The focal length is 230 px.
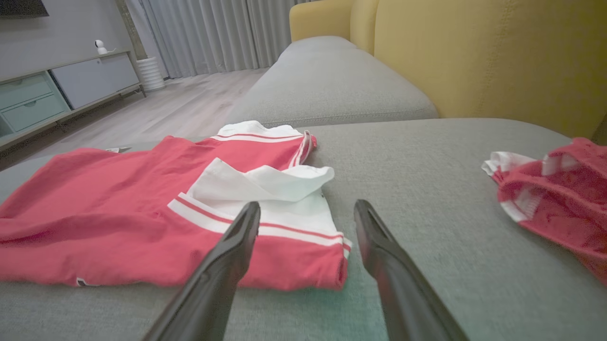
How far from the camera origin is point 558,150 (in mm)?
182

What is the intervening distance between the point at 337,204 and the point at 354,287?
79 mm

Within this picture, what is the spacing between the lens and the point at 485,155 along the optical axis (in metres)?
0.265

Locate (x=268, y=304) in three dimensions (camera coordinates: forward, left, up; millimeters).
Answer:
(151, 23, -75)

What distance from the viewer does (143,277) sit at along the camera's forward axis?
16.0 cm

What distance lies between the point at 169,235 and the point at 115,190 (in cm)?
13.6

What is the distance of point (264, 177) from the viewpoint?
199 mm

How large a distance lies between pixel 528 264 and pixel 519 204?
0.054 metres

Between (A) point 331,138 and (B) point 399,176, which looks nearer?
(B) point 399,176

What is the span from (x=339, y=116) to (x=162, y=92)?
116.64 inches

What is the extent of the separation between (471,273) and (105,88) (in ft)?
9.670

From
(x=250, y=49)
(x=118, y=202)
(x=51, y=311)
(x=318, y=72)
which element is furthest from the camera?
(x=250, y=49)

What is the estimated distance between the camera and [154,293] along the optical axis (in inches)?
6.45

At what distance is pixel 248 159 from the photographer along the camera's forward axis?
0.290m

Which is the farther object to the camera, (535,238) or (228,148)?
(228,148)

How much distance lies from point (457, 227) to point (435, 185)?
54mm

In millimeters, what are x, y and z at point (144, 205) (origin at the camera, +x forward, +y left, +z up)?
(231, 160, -17)

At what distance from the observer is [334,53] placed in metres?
1.140

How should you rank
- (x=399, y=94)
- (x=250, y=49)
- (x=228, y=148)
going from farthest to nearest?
(x=250, y=49) → (x=399, y=94) → (x=228, y=148)

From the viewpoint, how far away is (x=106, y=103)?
96.10 inches

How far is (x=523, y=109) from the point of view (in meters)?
0.447

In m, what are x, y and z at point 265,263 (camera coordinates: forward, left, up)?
(0.151, 0.025, -0.048)
